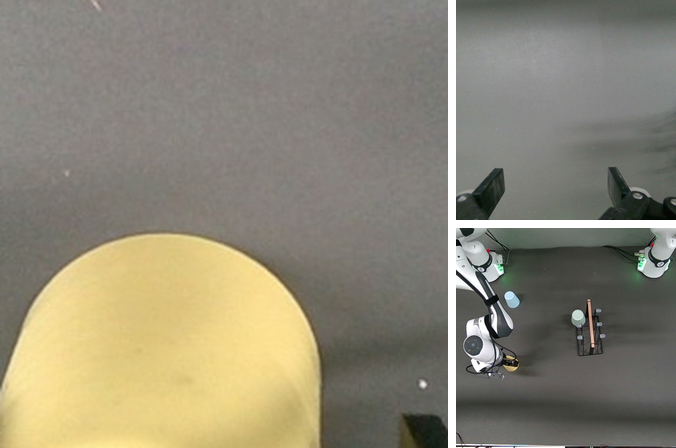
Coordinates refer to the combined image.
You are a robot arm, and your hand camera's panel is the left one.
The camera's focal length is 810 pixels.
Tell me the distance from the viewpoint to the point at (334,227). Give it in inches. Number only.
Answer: 7.6
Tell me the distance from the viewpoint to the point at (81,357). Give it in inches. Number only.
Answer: 5.8
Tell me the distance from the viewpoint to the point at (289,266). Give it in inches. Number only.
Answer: 7.7
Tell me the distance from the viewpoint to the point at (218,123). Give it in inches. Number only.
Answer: 7.4
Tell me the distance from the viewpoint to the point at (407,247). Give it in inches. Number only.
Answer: 7.7
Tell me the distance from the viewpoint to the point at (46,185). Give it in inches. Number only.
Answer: 7.5
